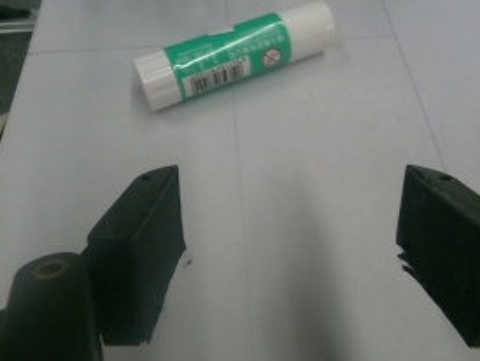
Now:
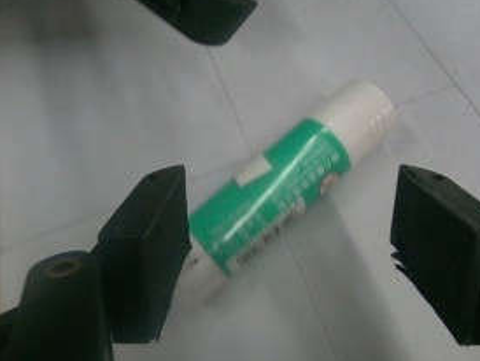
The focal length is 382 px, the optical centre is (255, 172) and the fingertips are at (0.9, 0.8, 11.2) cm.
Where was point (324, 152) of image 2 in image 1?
[273, 32]
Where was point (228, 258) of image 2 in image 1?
[184, 76]
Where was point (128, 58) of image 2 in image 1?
out of view
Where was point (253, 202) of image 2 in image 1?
[214, 48]
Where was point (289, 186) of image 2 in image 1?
[241, 45]
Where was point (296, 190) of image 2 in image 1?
[246, 49]
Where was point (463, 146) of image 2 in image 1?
[382, 74]
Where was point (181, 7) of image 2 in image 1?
out of view
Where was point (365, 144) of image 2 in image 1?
[306, 44]
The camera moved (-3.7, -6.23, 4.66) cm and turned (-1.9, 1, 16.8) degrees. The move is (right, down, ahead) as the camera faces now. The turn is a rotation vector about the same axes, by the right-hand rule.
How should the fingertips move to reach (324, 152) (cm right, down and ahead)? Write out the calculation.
Match in image 1: (273, 32)
Lens distortion: small
Without the rotation = (273, 32) rotated by (1.9, -1, -16.8) degrees = (223, 19)
Disparity in y = 19 - 152 = -133 px
Pixels from centre = 19 - 172 = -153 px
Depth = (focal length * move down - pixels from centre * move ahead) / disparity = (382 * (-6.23) - (-153) * 4.66) / (-133) = (-2379.86 - (-712.98)) / (-133) = -1666.88 / (-133) = 12.5 cm
Right of the camera = (x - centre x) * depth / focal length = (324 - 255) * 12.5 / 382 = 2.3 cm
Down from the camera = (y - centre y) * depth / focal length = (152 - 172) * 12.5 / 382 = -0.7 cm
Offset = (right, down, depth) - fingertips = (2.3, -0.7, 12.5) - (0.9, 0.8, 11.2) = (1.4, -1.5, 1.3) cm
Between the fingers? no
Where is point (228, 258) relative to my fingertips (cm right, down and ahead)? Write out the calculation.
Match in image 1: (184, 76)
Lens distortion: small
Without the rotation = (184, 76) rotated by (1.9, -1, -16.8) degrees = (150, 88)
Disparity in y = 88 - 258 = -170 px
Pixels from centre = 88 - 172 = -84 px
Depth = (focal length * move down - pixels from centre * move ahead) / disparity = (382 * (-6.23) - (-84) * 4.66) / (-170) = (-2379.86 - (-391.44)) / (-170) = -1988.42 / (-170) = 11.7 cm
Right of the camera = (x - centre x) * depth / focal length = (228 - 255) * 11.7 / 382 = -0.8 cm
Down from the camera = (y - centre y) * depth / focal length = (258 - 172) * 11.7 / 382 = 2.6 cm
Offset = (right, down, depth) - fingertips = (-0.8, 2.6, 11.7) - (0.9, 0.8, 11.2) = (-1.7, 1.8, 0.5) cm
Between the fingers? no
